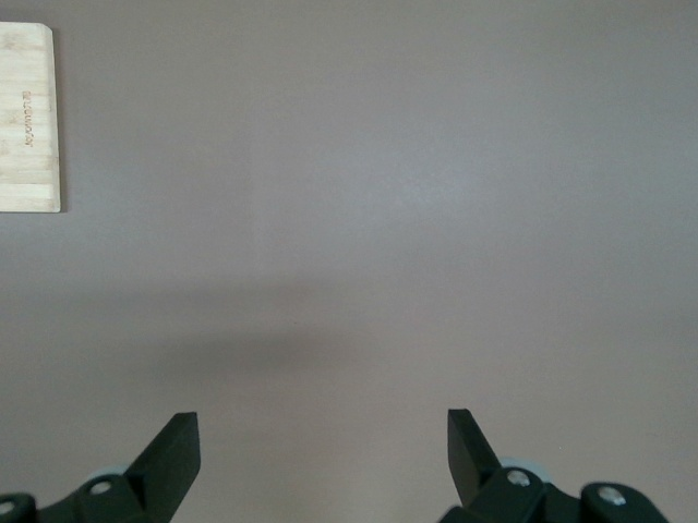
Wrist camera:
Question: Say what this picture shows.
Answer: The picture shows a mostly empty grey surface with part of a light wooden board at the left edge and a black gripper's two fingers at the bottom.

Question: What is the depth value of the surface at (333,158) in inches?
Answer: 22.3

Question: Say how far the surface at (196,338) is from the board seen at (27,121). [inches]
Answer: 14.0

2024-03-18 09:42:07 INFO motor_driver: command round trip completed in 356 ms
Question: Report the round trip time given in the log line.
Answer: The logged round trip time is 356 ms.

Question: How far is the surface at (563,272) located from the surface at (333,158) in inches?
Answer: 14.0

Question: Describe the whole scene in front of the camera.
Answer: A plain, smooth grey surface fills most of the view, with soft reflections and faint shadows on it. A pale wooden board with small lettering is partly visible at the upper left. Two black gripper fingers reach in from the bottom edge.

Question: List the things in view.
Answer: A pale wooden board, a grey surface and two black gripper fingers are in view.

